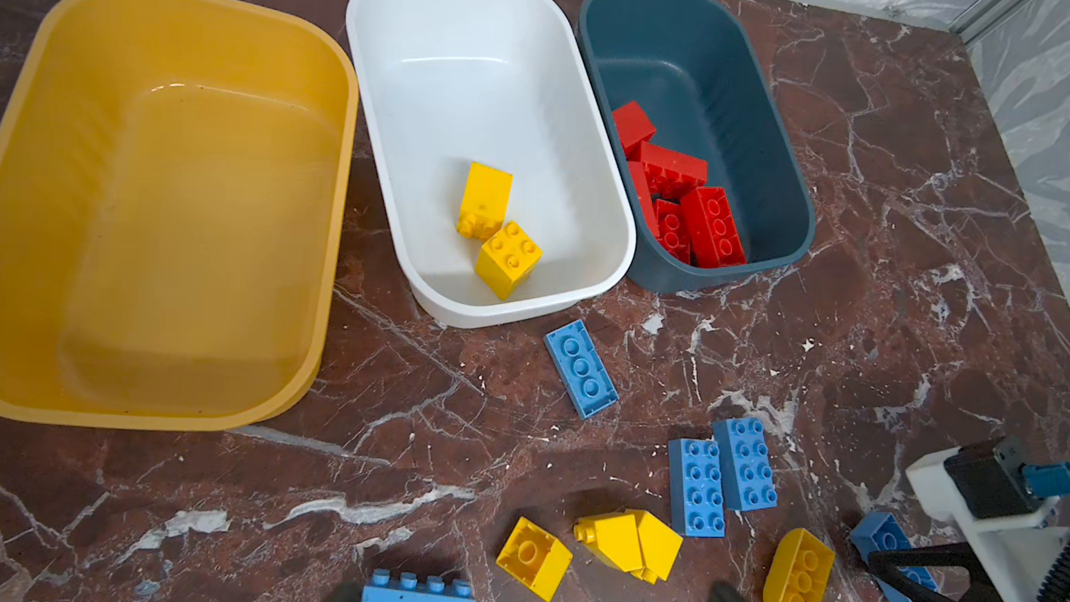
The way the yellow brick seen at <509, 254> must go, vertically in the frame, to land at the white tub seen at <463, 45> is up.
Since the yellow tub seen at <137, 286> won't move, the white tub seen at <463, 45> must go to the left in the image to meet it.
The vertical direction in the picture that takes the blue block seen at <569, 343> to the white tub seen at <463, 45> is up.
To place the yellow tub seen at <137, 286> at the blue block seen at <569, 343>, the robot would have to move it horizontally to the right in the image.
